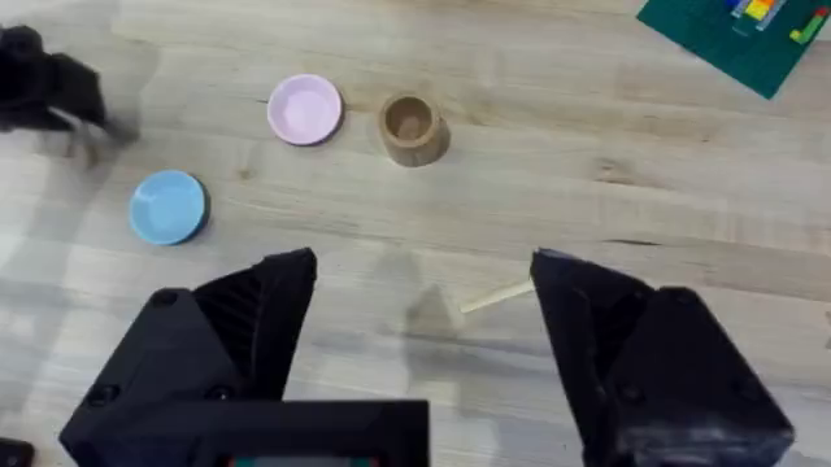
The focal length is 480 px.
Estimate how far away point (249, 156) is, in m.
0.51
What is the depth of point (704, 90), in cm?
49.1
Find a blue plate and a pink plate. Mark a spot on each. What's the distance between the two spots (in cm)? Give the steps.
Blue plate: pixel (170, 206), depth ≈ 49.7 cm
Pink plate: pixel (305, 107), depth ≈ 50.8 cm
Difference in the image plane ≈ 17.6 cm
Depth difference = 50.8 - 49.7 = 1.1 cm
Total distance = sqrt(difference in the image plane^2 + depth difference^2) = sqrt(17.6^2 + 1.1^2) = 17.6 cm
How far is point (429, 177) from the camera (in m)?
0.49
